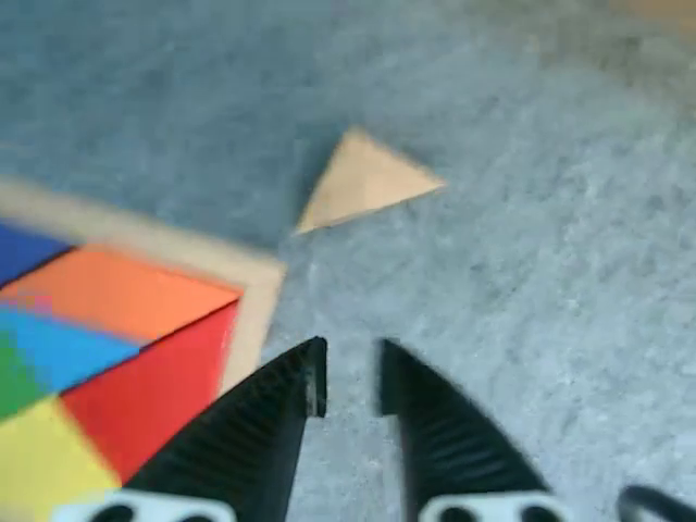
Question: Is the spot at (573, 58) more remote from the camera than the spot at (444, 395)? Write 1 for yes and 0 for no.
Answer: 1

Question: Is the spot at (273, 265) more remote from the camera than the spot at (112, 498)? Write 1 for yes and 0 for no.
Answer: 1

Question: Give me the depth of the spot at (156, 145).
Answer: 5.9 inches

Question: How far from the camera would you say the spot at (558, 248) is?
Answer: 6.4 inches

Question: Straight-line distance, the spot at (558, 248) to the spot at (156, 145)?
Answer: 5.2 inches

